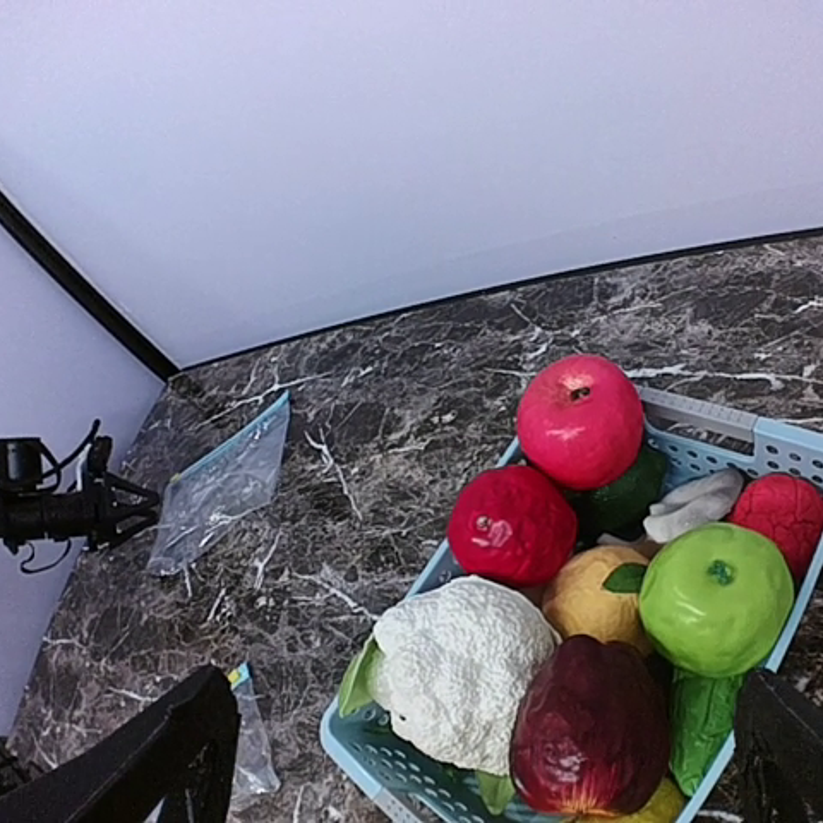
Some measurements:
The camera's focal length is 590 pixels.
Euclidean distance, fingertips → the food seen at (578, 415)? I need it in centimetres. 23.6 centimetres
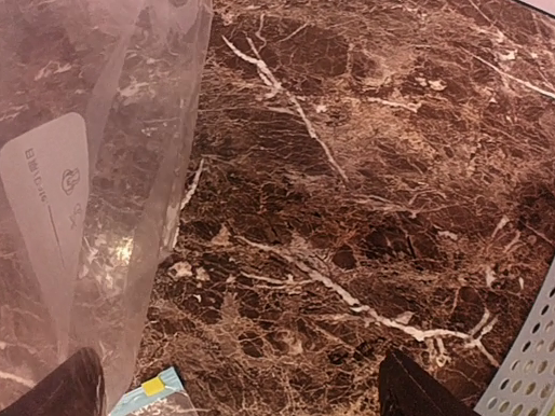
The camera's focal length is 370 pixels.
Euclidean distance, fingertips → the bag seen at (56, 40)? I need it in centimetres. 38.1 centimetres
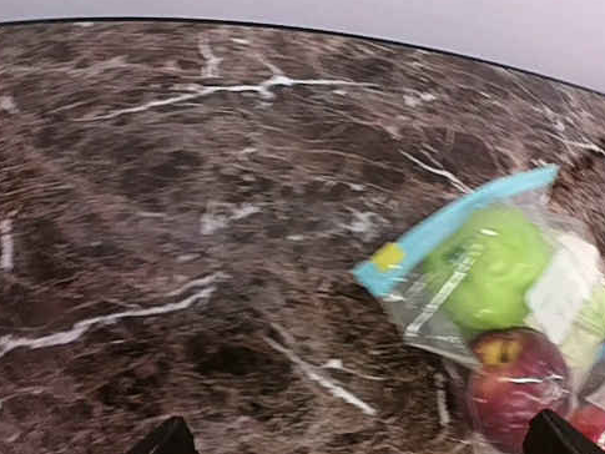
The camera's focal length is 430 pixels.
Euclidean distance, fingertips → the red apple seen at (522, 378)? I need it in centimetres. 13.7 centimetres
